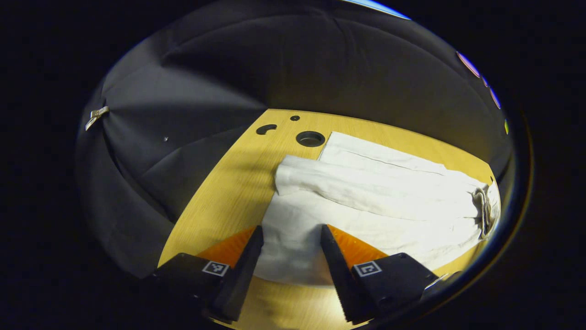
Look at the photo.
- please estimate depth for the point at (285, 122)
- ~0.326 m
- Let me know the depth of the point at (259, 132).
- ~0.303 m
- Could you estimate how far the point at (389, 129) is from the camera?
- ~0.295 m
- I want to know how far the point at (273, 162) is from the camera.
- ~0.244 m
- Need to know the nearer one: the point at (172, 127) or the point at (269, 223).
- the point at (269, 223)
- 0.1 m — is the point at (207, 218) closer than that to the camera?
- no
